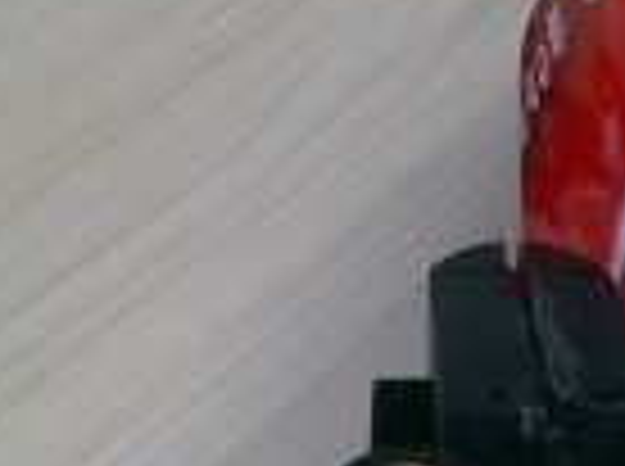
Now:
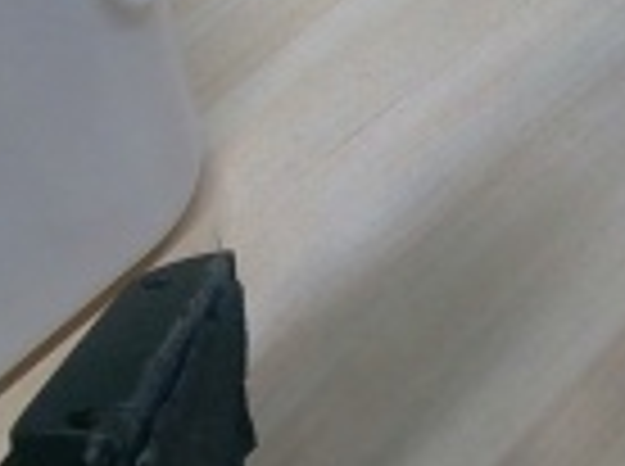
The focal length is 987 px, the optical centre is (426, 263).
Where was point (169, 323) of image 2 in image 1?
on the gripper
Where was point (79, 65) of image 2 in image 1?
out of view
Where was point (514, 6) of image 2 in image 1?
out of view
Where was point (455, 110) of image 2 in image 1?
out of view
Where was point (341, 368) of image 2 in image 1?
out of view
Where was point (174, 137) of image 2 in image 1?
out of view
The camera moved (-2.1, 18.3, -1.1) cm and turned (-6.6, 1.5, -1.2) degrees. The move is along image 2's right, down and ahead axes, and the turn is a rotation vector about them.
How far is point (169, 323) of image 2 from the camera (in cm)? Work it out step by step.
Match in image 1: it moves with the camera, so can't triangulate
Depth ≈ 8.3 cm
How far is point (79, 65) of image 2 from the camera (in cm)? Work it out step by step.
Match in image 1: out of view, so can't triangulate
Depth ≈ 11.7 cm
